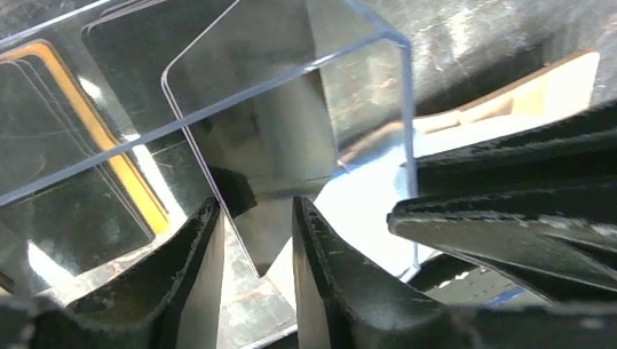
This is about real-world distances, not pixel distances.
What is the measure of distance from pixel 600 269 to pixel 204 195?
12.9 centimetres

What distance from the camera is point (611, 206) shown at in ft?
0.317

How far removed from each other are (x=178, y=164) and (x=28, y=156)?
0.050 metres

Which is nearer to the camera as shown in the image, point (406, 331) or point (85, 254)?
point (406, 331)

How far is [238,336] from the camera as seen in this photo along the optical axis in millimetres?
277

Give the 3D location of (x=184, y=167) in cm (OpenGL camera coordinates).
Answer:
(-4.5, 0.3, -17.6)

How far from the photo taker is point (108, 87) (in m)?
0.137

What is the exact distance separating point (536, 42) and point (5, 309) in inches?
8.41

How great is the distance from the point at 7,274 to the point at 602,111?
0.190m

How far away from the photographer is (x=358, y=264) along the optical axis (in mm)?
96

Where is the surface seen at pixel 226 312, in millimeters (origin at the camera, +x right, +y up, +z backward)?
(-43, -70, -254)

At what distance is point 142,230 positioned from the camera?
0.189 m

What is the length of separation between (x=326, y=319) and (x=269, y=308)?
205mm

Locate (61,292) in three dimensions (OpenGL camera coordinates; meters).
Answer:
(-0.099, -0.047, -0.193)

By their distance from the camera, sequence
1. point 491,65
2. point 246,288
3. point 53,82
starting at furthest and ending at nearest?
point 246,288 > point 491,65 > point 53,82

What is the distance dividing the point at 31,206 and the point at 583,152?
15.9 cm

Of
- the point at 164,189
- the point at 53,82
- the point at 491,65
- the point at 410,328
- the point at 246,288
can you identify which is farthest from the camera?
the point at 246,288

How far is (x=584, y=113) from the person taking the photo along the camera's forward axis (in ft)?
0.358

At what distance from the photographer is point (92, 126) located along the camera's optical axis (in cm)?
14.2

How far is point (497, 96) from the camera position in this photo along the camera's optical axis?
0.196 m

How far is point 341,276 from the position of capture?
0.089 meters

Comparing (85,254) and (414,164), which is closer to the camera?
(414,164)

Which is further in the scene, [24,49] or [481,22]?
[481,22]
